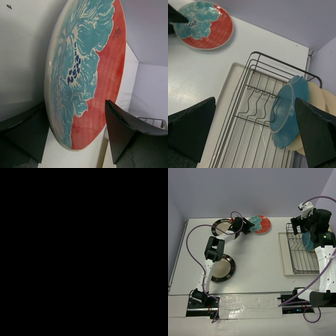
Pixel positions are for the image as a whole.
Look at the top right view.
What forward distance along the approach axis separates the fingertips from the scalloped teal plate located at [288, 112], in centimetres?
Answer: 8.3
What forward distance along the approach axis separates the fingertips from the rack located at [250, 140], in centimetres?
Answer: 6.1
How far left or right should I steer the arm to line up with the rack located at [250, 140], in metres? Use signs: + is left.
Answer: +0.025
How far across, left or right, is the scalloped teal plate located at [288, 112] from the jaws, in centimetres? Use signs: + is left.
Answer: -7.6
